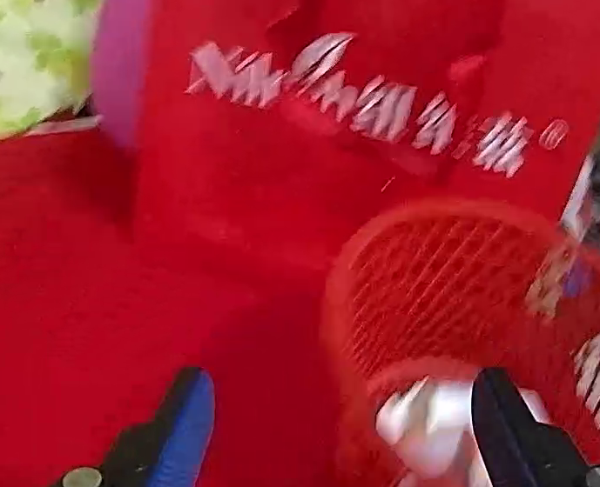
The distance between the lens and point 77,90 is 82.4 centimetres.
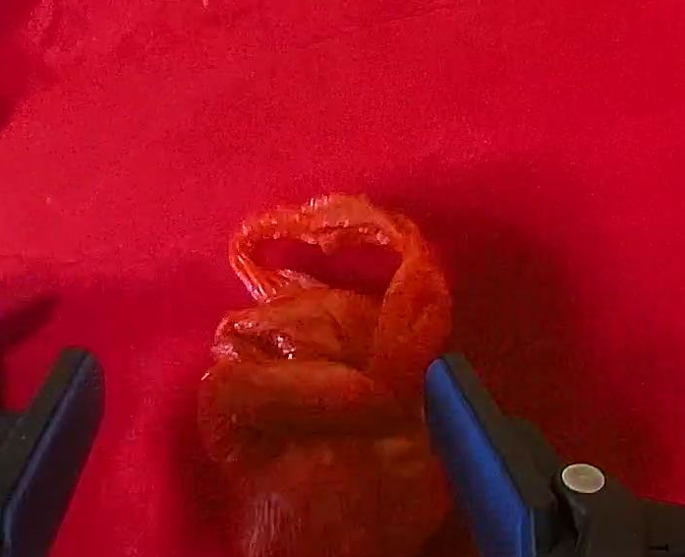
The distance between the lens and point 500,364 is 15.9 centimetres.
